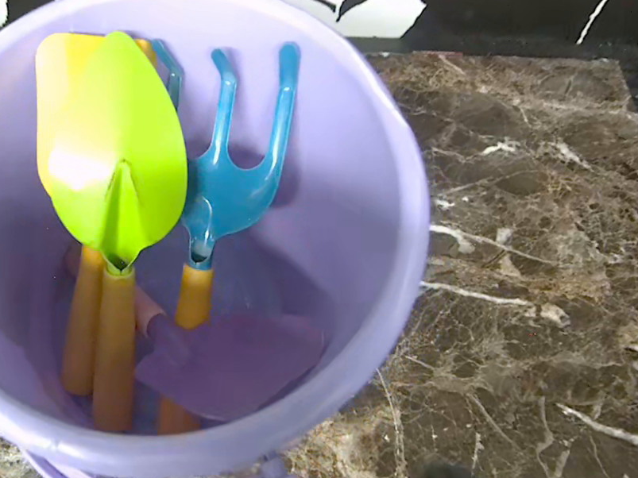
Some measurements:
* **camera-to-green shovel at (119, 140) distance:** 24.3 centimeters.
* **point (613, 117) or the purple bucket at (361, 187) farther away:** Point (613, 117).
* **estimated depth of point (226, 213):** 28.4 centimeters.
* **est. distance the purple bucket at (361, 187) to the green shovel at (119, 140):** 11.5 centimeters.
